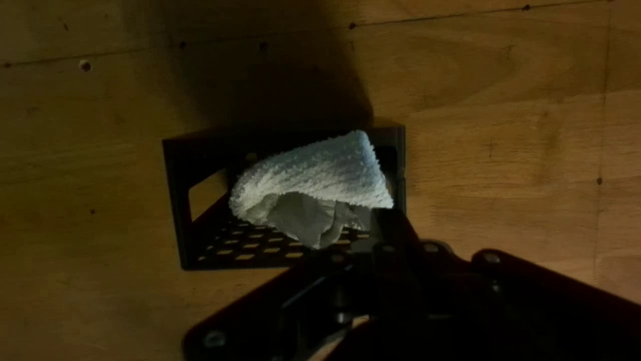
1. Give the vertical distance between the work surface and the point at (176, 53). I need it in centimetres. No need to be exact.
0
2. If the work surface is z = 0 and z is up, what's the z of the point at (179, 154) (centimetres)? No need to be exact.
13
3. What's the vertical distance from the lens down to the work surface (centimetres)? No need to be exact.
33
